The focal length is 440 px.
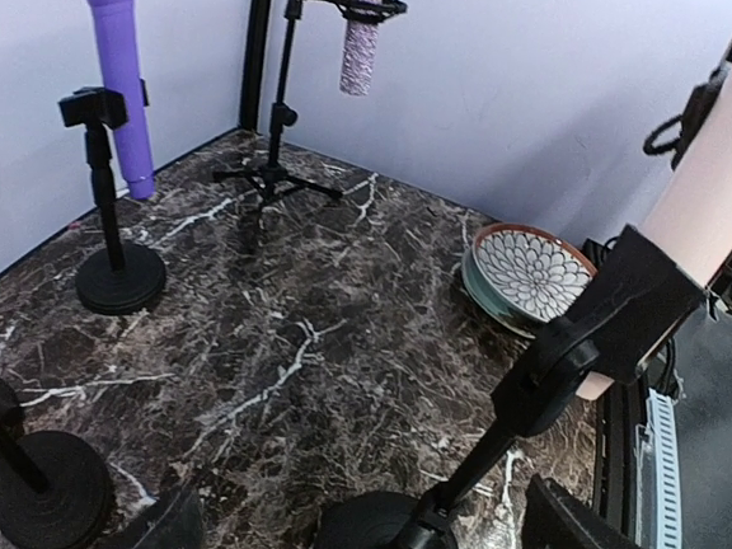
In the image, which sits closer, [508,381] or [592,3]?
[508,381]

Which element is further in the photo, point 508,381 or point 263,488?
point 263,488

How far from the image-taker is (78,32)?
40.2cm

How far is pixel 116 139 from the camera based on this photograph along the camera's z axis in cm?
31.8

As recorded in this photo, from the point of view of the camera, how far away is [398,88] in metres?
0.74

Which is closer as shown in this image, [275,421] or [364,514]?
[364,514]

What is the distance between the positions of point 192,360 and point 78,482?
0.541ft

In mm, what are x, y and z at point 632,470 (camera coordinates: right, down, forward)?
(292, 212, 381)

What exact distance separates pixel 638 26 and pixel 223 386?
76.3 centimetres

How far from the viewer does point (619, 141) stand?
63.5 centimetres

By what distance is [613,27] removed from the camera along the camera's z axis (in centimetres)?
53.7

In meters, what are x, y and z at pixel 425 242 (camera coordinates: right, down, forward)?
(0.085, -0.047, 0.625)

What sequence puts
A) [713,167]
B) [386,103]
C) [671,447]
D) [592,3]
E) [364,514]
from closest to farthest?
1. [713,167]
2. [364,514]
3. [671,447]
4. [592,3]
5. [386,103]

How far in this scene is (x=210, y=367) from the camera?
15.47 inches

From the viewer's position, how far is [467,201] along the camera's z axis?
2.662ft

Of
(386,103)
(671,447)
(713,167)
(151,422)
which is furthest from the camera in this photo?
(386,103)

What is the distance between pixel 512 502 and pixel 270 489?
0.703ft

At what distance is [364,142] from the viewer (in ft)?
2.70

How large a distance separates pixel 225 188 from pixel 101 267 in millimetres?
250

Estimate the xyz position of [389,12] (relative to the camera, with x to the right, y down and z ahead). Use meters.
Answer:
(0.029, -0.302, 0.440)

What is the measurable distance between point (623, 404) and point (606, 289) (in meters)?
0.43

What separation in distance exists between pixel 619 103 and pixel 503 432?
0.68 meters

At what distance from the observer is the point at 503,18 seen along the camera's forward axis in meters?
0.60
